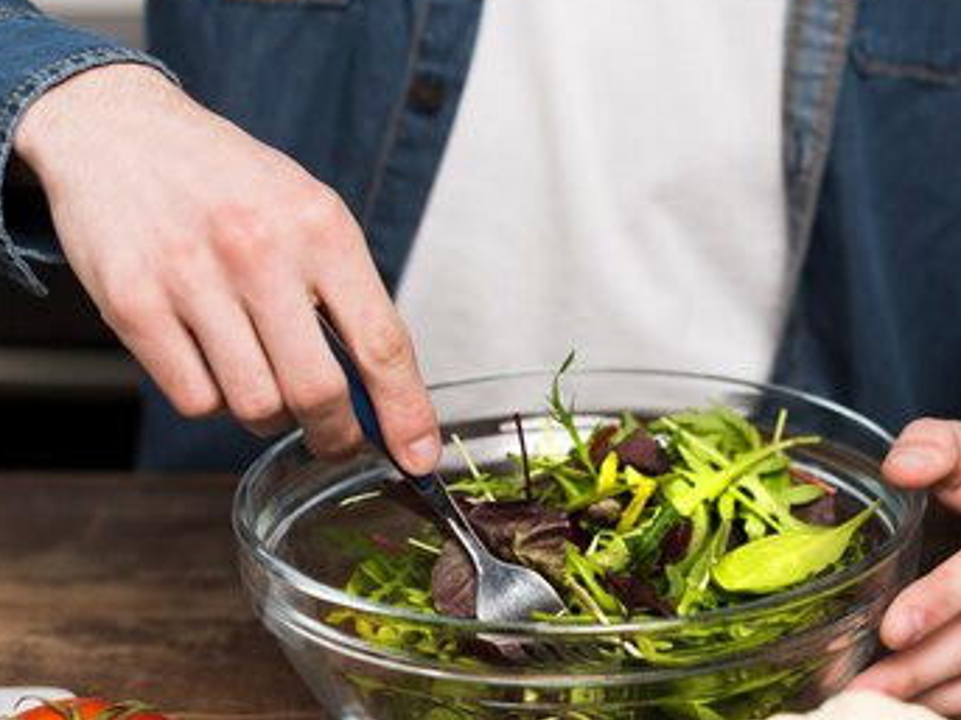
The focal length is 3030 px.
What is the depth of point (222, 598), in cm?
120.4
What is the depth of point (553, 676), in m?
0.959
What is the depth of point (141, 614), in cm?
118.8
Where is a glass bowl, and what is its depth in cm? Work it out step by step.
Location: (558, 707)
Edges: (267, 628), (911, 572)
Apparent size = sqrt((911 - 267)^2 + (628 - 572)^2) = 646 px
Actual size ≈ 21.3 cm
Distance from the camera = focal length * actual size / apparent size = 3030 * 21.3 / 646 = 99.9 cm
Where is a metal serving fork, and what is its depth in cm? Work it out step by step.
Location: (488, 570)
Edges: (317, 315), (530, 617)
Apparent size = sqrt((530 - 317)^2 + (617 - 315)^2) = 370 px
Actual size ≈ 12.4 cm
Distance from the camera = focal length * actual size / apparent size = 3030 * 12.4 / 370 = 101.5 cm
